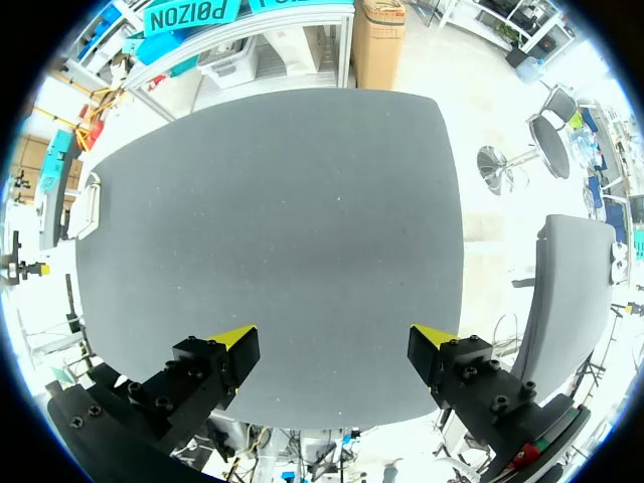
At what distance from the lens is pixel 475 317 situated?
108.3 cm

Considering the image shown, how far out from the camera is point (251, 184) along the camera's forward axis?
1.079 feet

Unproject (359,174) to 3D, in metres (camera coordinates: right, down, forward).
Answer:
(0.046, -0.122, 0.328)

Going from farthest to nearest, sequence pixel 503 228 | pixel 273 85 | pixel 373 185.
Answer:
pixel 503 228, pixel 273 85, pixel 373 185

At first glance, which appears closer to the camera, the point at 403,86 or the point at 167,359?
the point at 167,359

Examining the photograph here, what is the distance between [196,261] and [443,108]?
5.268 ft

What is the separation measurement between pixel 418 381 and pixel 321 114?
0.534 meters

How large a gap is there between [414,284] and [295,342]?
0.723 feet

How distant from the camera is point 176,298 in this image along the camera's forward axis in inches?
13.01

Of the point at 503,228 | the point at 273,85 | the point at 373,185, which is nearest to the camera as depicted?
the point at 373,185

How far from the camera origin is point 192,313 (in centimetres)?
33.0

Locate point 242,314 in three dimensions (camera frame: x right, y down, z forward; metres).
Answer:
(-0.154, 0.111, 0.330)

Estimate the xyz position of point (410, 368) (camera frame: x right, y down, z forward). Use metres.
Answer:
(0.145, 0.220, 0.330)

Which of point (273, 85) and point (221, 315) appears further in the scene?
point (273, 85)

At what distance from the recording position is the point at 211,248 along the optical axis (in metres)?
0.330

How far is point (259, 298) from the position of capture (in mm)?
330

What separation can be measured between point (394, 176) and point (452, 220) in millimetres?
128

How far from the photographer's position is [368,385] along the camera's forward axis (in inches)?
12.99

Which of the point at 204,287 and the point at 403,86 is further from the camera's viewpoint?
the point at 403,86

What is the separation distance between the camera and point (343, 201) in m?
0.329

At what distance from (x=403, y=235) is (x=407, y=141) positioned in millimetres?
172

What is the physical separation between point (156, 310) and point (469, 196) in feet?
4.929

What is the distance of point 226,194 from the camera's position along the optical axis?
329 millimetres
